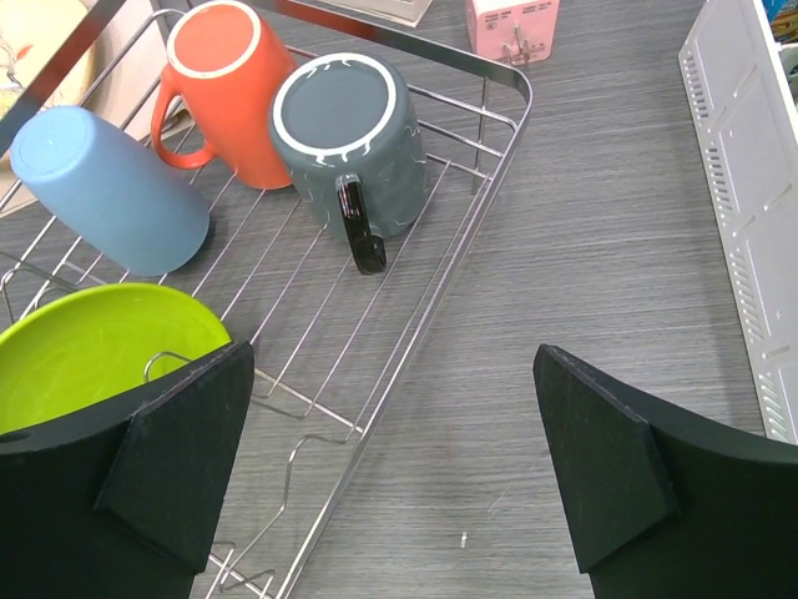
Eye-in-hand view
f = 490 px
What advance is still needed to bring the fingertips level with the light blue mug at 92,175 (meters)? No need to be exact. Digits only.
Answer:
0.14
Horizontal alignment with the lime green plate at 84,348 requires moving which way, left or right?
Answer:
left
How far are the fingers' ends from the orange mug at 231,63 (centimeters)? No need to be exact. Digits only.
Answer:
22
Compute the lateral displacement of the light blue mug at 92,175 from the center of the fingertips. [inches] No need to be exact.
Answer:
7 to the left
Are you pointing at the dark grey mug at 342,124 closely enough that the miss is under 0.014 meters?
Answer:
No
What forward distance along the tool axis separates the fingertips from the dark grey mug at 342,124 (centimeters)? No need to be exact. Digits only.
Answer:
16
